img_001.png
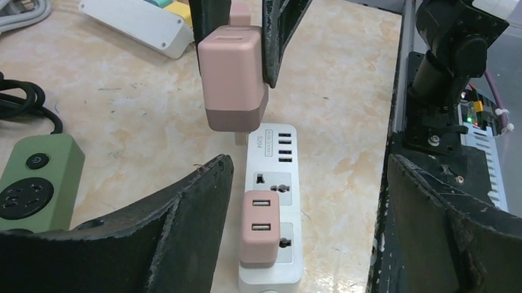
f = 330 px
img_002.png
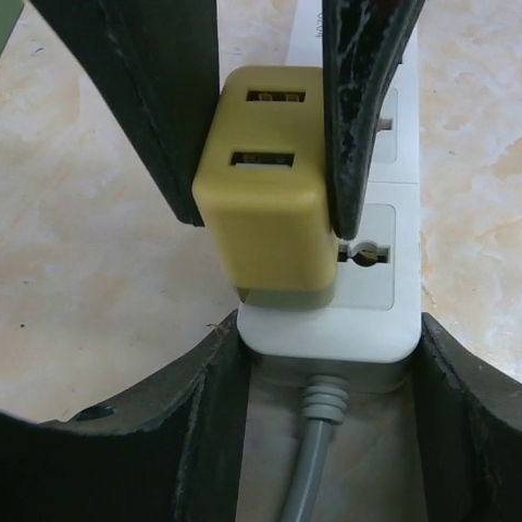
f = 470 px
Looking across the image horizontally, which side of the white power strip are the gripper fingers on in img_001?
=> right
